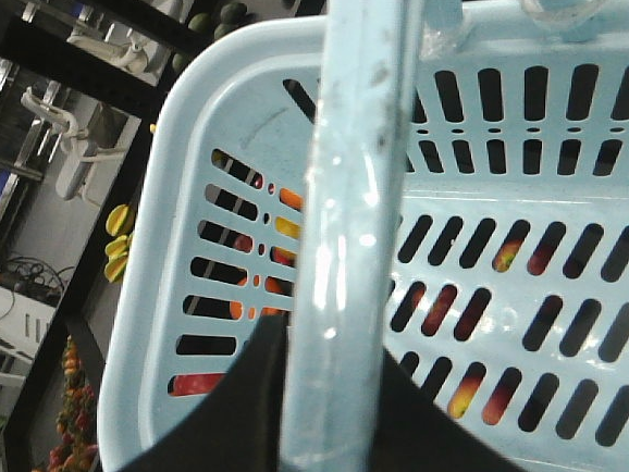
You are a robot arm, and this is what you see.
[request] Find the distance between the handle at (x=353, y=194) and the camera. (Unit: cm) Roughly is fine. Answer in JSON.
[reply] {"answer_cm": 9}
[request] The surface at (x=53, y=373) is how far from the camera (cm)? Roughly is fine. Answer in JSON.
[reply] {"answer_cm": 171}
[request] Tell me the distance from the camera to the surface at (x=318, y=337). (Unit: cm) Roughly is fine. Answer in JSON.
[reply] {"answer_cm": 8}
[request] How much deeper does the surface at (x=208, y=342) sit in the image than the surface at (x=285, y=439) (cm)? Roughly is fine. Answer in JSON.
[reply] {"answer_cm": 19}
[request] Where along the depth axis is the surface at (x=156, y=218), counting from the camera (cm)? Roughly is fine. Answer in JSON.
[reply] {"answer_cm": 22}
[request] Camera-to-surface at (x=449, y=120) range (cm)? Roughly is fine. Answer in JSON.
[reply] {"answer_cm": 26}
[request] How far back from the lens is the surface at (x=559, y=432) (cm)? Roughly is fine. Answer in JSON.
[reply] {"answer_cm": 28}
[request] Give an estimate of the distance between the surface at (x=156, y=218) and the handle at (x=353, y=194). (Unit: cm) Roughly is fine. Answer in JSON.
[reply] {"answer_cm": 15}
